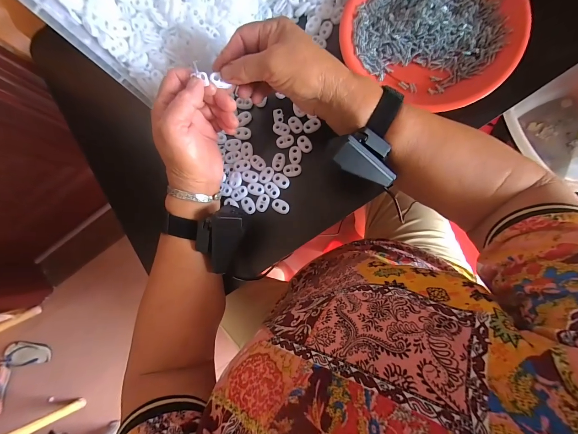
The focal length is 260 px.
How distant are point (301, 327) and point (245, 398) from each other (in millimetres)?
72

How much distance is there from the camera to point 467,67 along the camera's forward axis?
0.310 metres

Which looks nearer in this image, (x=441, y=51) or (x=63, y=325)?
(x=441, y=51)

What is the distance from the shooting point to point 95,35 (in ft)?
0.972

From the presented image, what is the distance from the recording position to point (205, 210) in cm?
27.7

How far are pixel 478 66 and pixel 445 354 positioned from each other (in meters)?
0.317

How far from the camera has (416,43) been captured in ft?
1.038

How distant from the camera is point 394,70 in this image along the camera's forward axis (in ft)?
1.064

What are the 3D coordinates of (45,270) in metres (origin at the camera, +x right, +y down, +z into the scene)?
(-1.173, 0.257, 1.255)

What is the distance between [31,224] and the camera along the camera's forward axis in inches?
42.68

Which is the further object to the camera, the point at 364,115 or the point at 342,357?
the point at 364,115

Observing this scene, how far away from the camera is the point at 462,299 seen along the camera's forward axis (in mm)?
197

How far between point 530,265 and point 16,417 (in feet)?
6.222

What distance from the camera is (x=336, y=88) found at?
0.799ft

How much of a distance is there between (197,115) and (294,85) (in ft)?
0.362

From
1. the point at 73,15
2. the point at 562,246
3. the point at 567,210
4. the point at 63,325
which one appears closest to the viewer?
the point at 562,246

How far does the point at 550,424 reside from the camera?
12.4 centimetres

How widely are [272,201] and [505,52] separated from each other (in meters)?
0.303

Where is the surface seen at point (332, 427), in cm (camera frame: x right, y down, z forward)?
(2.8, 13.6, 17.0)

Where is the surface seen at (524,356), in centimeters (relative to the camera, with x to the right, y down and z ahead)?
(12.8, 7.6, 14.5)

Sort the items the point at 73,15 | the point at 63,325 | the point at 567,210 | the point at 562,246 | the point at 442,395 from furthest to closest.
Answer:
1. the point at 63,325
2. the point at 73,15
3. the point at 567,210
4. the point at 562,246
5. the point at 442,395

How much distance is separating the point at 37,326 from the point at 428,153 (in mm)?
1728

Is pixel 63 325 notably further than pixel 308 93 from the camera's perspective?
Yes
